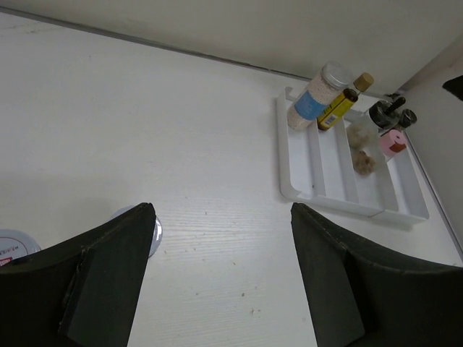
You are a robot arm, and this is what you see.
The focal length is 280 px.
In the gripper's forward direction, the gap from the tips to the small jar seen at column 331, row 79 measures 14.7 in.
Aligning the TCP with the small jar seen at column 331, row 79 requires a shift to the right.
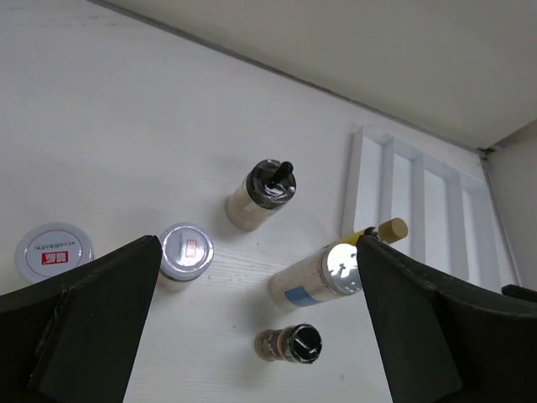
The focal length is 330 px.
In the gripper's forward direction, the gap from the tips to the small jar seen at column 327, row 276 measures 3.2 in.
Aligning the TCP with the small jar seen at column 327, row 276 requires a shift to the right.
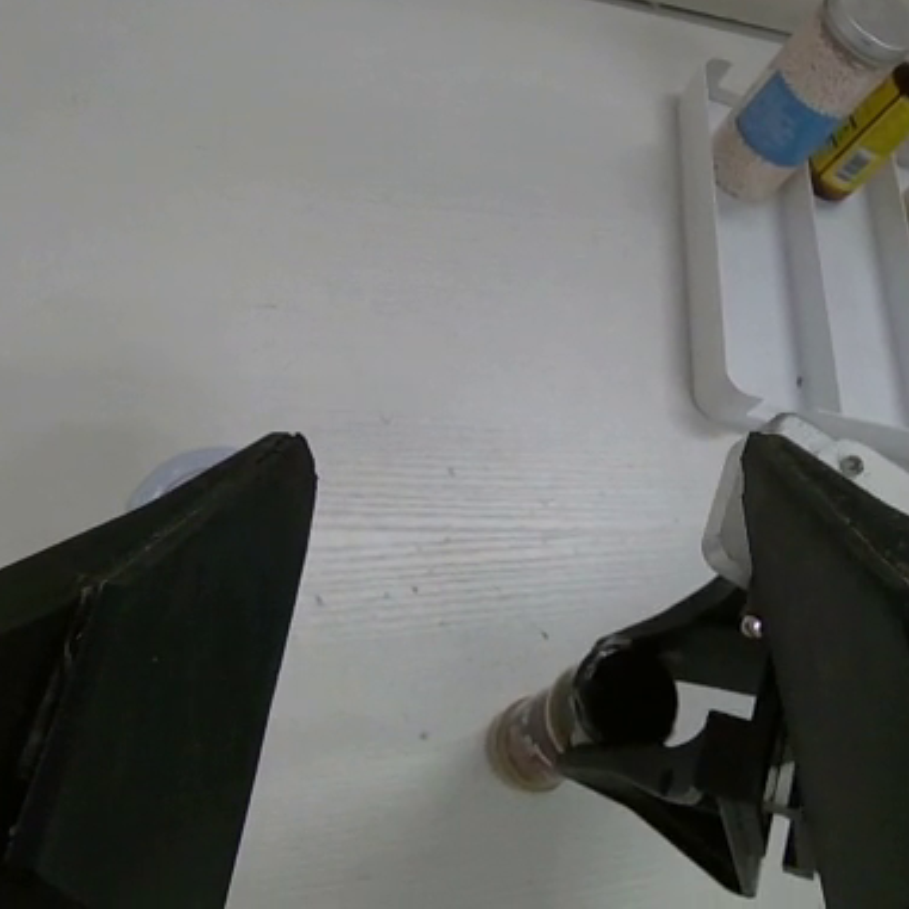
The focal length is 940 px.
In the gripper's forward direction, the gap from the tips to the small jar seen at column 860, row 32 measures 15.0 in.
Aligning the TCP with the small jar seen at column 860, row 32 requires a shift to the right.
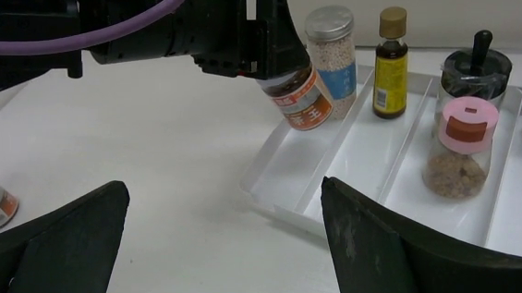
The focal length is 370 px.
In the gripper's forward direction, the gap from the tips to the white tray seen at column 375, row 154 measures 8.0 in.
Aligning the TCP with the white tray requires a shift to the right.
